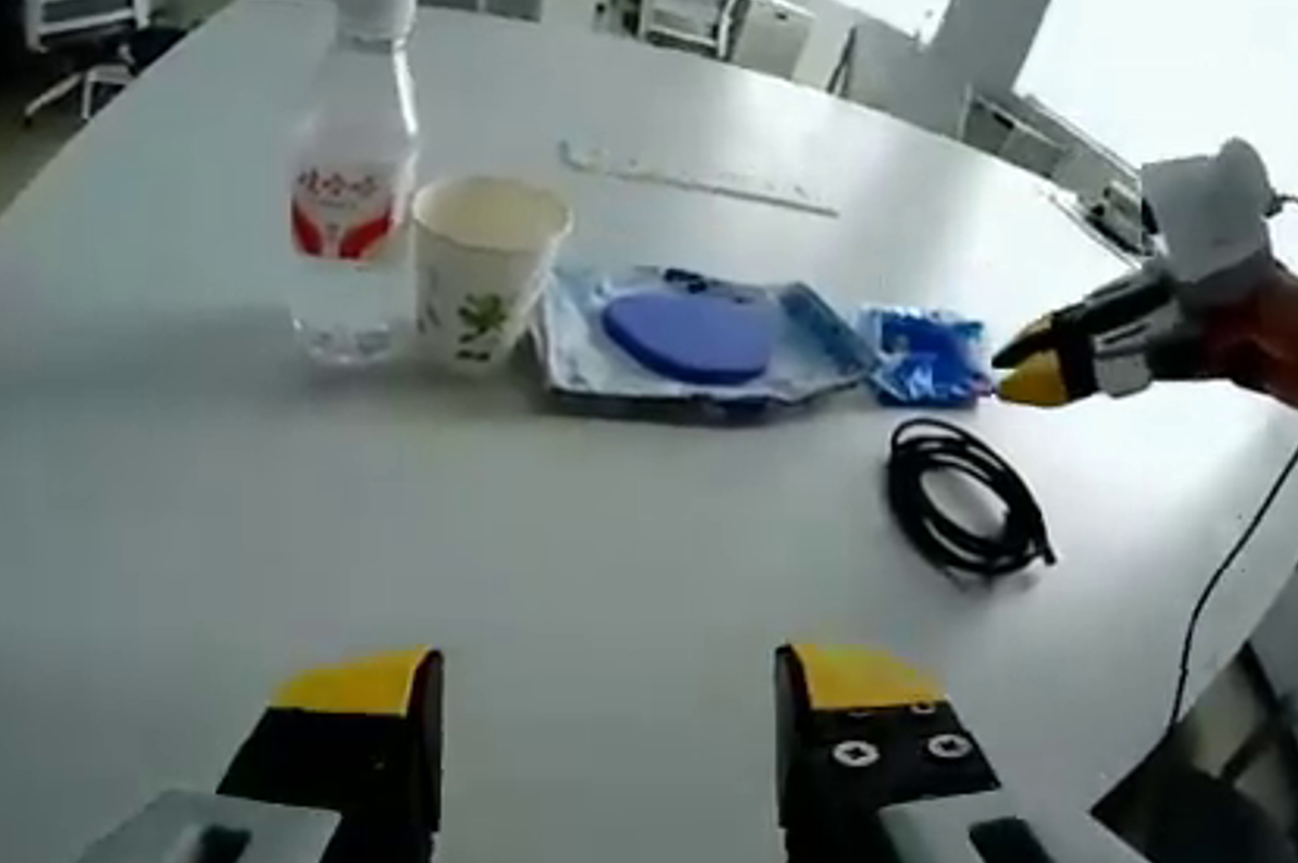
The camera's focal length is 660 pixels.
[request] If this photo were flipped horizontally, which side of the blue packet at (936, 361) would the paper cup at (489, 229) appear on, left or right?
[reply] Right
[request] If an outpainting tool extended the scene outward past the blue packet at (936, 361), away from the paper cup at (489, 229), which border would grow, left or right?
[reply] Right
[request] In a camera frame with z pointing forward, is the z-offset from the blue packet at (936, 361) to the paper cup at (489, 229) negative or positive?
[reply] Negative
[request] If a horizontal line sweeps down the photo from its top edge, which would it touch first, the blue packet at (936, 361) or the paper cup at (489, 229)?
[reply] The paper cup
